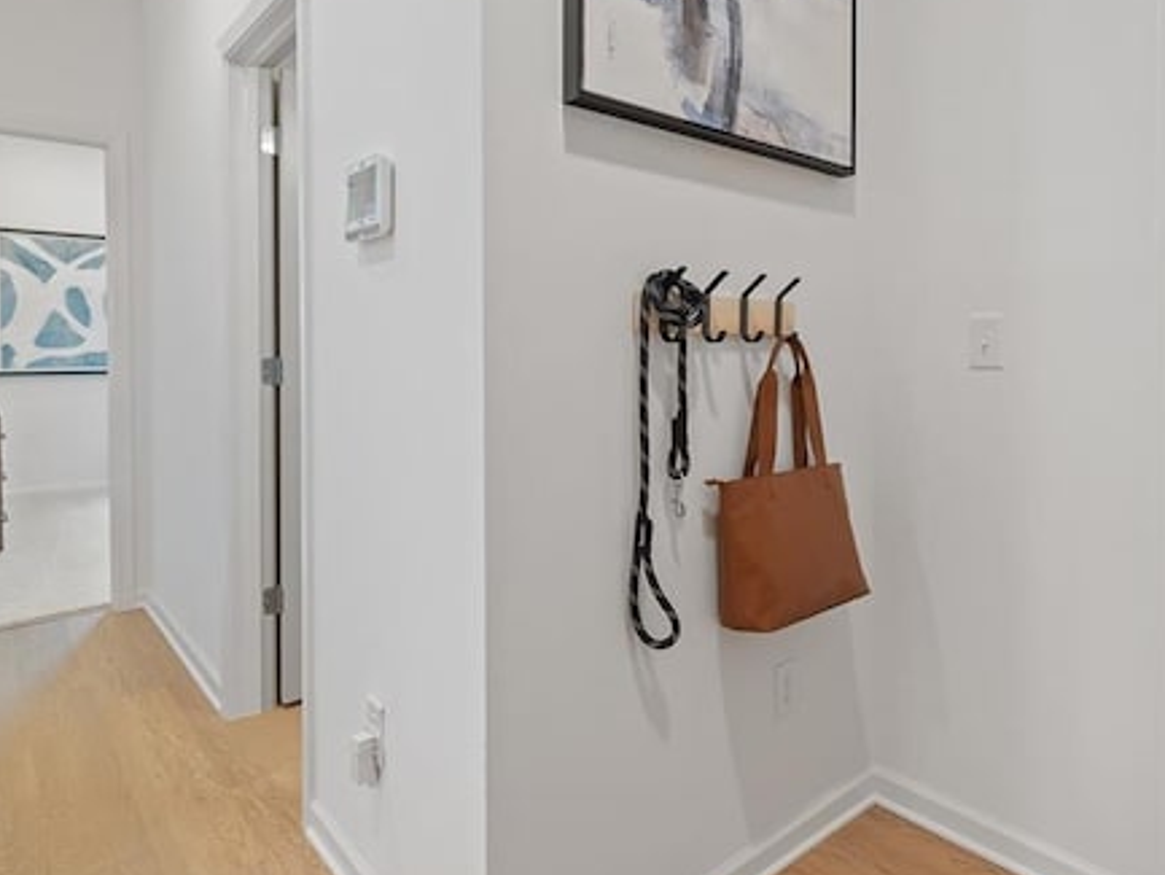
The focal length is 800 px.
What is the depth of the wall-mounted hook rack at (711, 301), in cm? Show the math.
Opposite edges: (638, 303), (795, 307)
Physical span ≈ 31.6 cm
Span in the image = √((795 − 638)² + (307 − 303)²) = 157 px
Depth = focal length × physical span / span in the image = 800 × 31.6 / 157 = 161.0 cm
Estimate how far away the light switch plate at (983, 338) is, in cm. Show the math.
Opposite edges: (985, 312), (985, 371)
Physical span ≈ 13.3 cm
Span in the image = 371 − 312 = 59 px
Depth = focal length × physical span / span in the image = 800 × 13.3 / 59 = 180.3 cm
